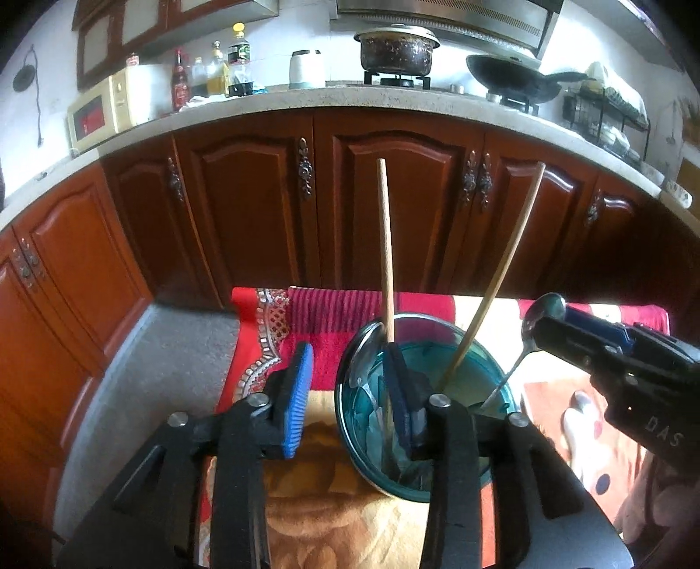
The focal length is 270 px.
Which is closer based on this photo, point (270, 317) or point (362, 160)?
point (270, 317)

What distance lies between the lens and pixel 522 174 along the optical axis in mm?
534

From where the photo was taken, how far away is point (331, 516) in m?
0.177

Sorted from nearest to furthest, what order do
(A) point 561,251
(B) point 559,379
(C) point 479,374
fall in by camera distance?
(C) point 479,374 → (B) point 559,379 → (A) point 561,251

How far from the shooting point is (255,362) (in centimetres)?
31.3

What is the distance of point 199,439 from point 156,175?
2.826ft

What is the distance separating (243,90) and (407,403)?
0.916 metres

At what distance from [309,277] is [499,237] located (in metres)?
0.579

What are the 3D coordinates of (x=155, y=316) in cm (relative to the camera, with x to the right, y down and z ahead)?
(-88.2, 13.6, 101.5)

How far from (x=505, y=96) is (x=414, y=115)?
0.452 meters

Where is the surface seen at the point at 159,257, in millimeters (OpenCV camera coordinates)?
(-705, -112, 836)

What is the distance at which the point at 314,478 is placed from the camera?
0.207m

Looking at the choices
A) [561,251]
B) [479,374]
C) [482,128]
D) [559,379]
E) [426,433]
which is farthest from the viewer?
[561,251]

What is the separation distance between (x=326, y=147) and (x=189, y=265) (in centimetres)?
63.5

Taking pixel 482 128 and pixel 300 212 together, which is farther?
pixel 300 212

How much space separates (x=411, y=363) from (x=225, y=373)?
84.2 centimetres

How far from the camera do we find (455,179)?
581 mm

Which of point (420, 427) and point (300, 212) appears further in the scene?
point (300, 212)

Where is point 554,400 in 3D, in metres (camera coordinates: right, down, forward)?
(0.268, 0.146, 0.246)

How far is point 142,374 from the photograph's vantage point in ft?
2.600

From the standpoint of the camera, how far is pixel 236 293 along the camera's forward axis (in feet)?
1.084

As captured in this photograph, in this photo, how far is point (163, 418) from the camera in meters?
0.678

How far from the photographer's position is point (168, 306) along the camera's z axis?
106.7 cm
